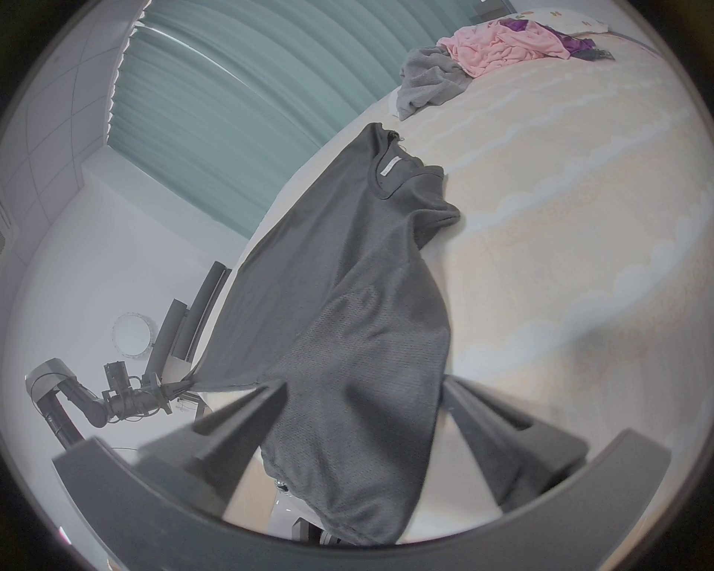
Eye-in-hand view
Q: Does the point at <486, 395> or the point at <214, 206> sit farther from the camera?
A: The point at <214, 206>.
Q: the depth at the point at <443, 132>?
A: 0.6 ft.
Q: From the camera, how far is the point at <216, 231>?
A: 6.8 ft.
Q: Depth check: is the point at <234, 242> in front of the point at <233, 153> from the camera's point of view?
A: No.
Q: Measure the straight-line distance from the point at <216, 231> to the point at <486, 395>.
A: 9.3 ft.
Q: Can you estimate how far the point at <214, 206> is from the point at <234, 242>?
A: 1.8 ft.
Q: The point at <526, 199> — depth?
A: 0.3 ft.
